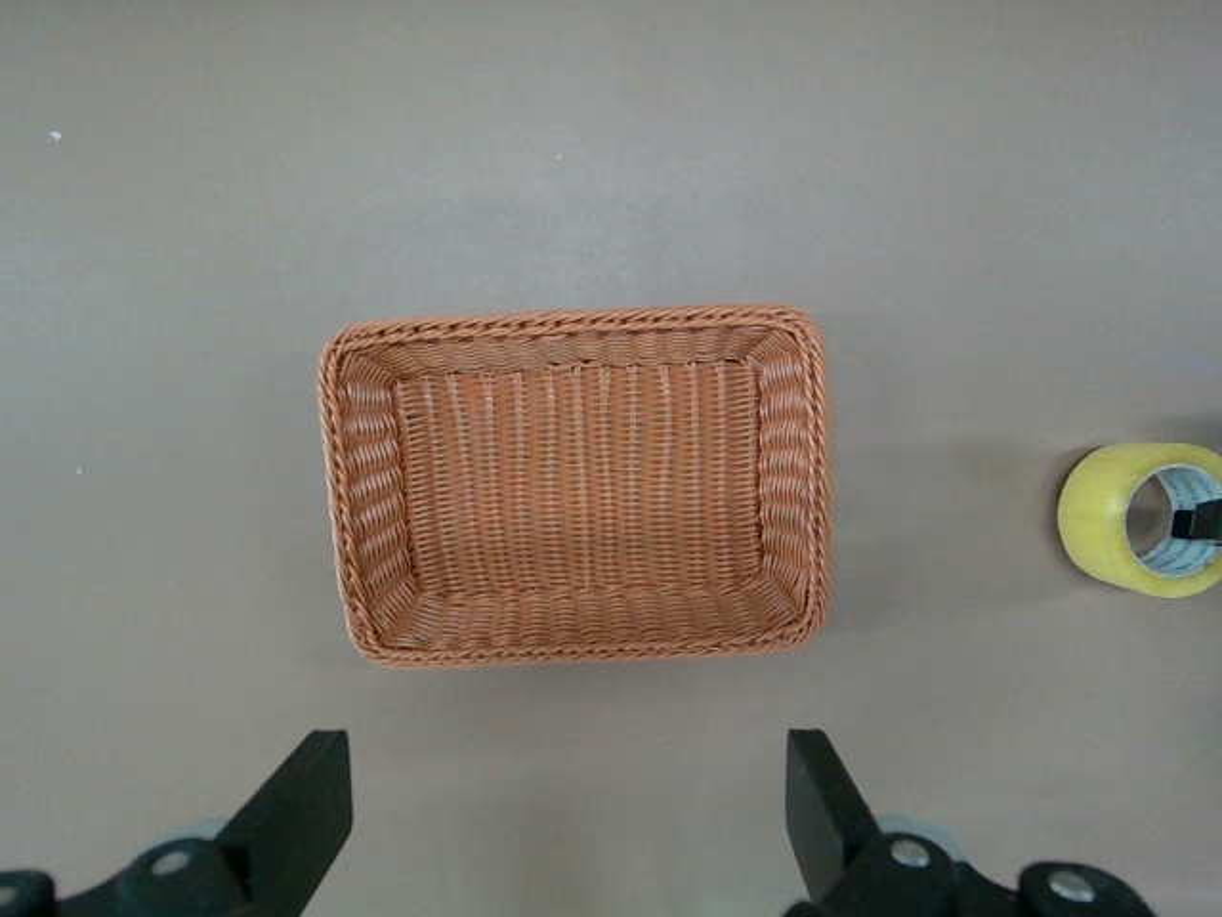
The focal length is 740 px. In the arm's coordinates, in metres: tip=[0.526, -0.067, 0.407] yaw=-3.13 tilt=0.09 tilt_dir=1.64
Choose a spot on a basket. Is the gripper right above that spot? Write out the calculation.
Basket: pixel (575, 486)
Going straight down, the gripper lands at: (601, 455)
Offset right in the picture ≈ -0.019 m
Offset up in the picture ≈ -0.023 m
Picture right, in the arm's axes = (cos(yaw), sin(yaw)) = (cos(-3.13), sin(-3.13)) = (-1.000, -0.012)
Picture up, in the arm's axes = (-sin(yaw), cos(yaw)) = (0.012, -1.000)
Move = offset right × picture right + offset up × picture up = -0.019 × (-1.000, -0.012) + (-0.023) × (0.012, -1.000) = (0.019, 0.023) m
New position = tip + move = (0.526, -0.067) + (0.019, 0.023) = (0.545, -0.044) m
Distance to move = √(0.019² + 0.023²) = 0.030 m
Lined up (within 0.02 m)? 0.030 ≥ 0.02, so no
